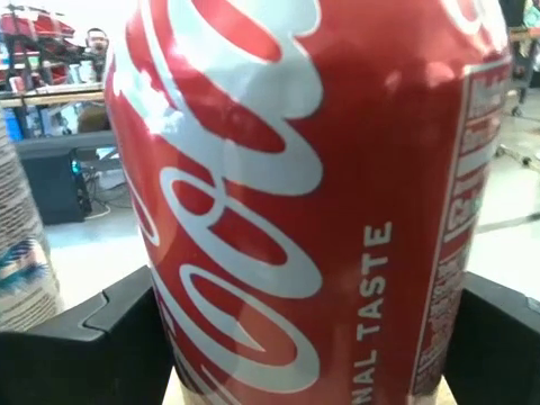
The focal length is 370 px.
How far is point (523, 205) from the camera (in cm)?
232.1
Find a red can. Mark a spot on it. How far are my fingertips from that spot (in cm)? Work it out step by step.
Where the fingertips would meet: at (308, 266), depth ≈ 10.9 cm
Red can: at (299, 192), depth ≈ 4.3 cm
Ahead = object depth - fingertip depth = 4.3 - 10.9 = -6.6 cm
Right of the fingertips ≈ -0.7 cm
Down from the fingertips ≈ -2.0 cm
Total distance = sqrt(ahead^2 + right^2 + down^2) = sqrt((-6.6)^2 + (-0.7)^2 + (-2.0)^2) = 6.9 cm
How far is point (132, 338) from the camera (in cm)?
6.7
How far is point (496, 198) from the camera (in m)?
2.429
